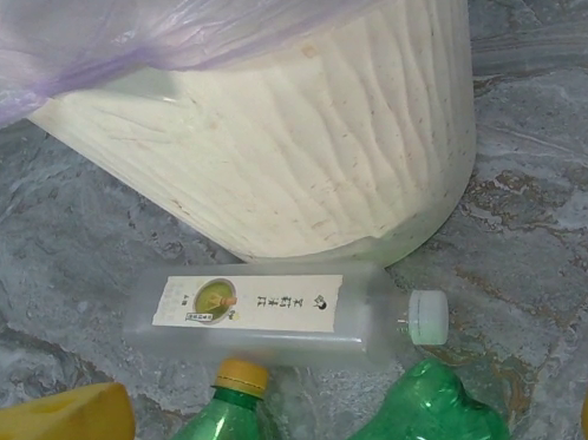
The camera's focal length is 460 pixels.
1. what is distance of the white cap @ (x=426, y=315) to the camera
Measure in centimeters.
24.7 centimeters
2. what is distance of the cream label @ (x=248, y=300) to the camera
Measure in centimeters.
27.1 centimeters
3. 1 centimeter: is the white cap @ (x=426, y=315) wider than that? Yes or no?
yes
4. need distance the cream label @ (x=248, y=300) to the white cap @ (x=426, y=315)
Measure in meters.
0.104 meters
